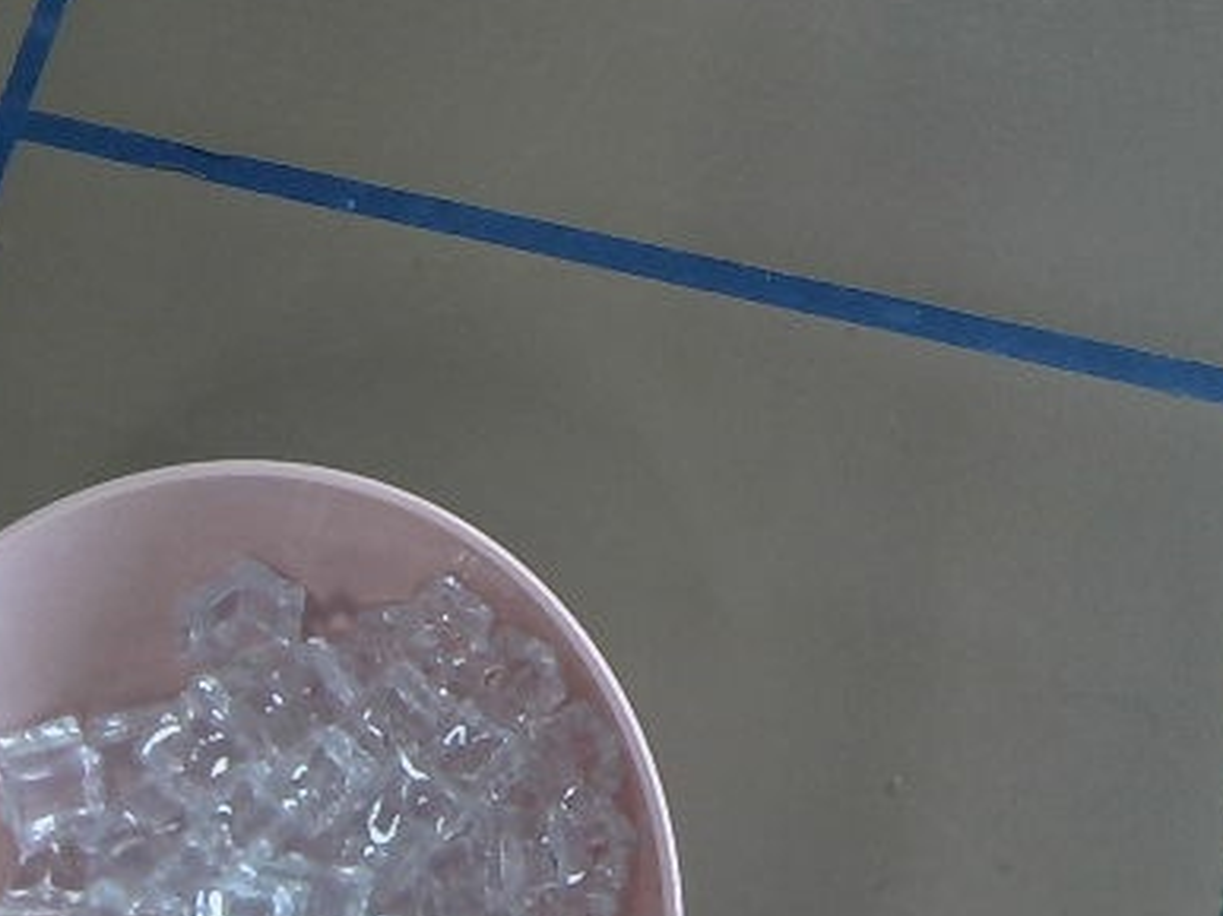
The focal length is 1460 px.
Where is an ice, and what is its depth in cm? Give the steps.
Pixel: (42, 765)
Endpoints: (29, 727), (67, 841)
Size in the image = sqrt((67 - 29)^2 + (841 - 727)^2) = 120 px
Real size: about 2.9 cm
Depth = focal length * real size / size in the image = 1460 * 2.9 / 120 = 35.3 cm
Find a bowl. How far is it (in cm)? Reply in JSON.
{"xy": [49, 619], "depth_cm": 34.9}
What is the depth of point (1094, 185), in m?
0.429
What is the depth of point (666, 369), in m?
0.422
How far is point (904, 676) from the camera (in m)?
0.399
